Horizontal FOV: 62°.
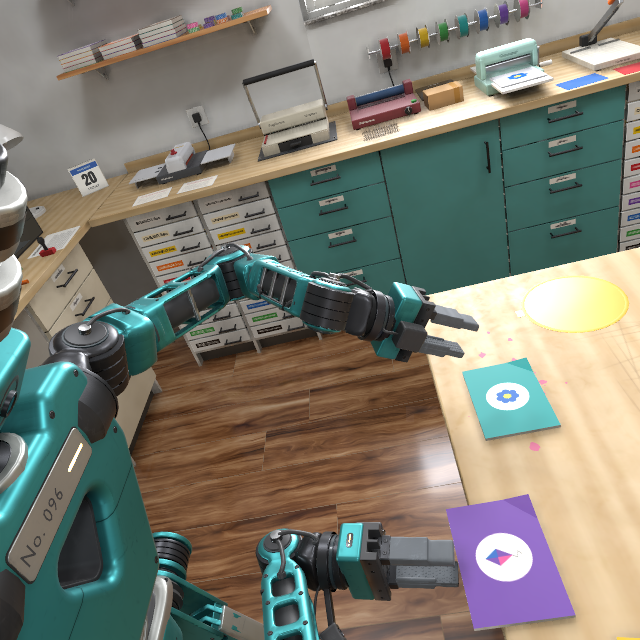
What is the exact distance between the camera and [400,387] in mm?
2143

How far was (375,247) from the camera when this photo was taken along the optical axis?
2250mm

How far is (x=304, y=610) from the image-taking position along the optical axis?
0.579 m

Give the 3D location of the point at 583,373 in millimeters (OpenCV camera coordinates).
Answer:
(406, 82, 817)

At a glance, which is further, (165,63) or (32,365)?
(165,63)

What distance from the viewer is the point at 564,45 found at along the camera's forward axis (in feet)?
7.559

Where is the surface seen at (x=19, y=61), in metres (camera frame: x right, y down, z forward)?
(-1.327, -1.141, 2.341)

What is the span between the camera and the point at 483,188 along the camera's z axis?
2.105 metres

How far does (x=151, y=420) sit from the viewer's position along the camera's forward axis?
2396 millimetres

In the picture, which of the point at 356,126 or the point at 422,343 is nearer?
the point at 422,343

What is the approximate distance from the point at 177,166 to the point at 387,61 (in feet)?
3.353

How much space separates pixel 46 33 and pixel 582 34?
230.5 cm

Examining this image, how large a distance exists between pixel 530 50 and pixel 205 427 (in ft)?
6.523

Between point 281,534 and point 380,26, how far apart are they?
2.235 m

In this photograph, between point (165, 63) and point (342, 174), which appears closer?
point (342, 174)

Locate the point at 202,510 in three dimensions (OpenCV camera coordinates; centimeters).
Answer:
(-42.2, 68.4, 190.4)

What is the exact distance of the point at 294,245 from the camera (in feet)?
7.358

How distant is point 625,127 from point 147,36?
1873 millimetres

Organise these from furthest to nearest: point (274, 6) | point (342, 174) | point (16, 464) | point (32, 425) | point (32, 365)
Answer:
point (274, 6)
point (342, 174)
point (32, 365)
point (32, 425)
point (16, 464)

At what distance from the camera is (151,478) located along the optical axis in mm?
2101

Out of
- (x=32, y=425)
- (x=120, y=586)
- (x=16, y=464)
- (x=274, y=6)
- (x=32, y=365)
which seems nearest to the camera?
(x=16, y=464)

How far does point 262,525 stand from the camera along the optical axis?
178.5 centimetres

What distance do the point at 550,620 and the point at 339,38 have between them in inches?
91.58
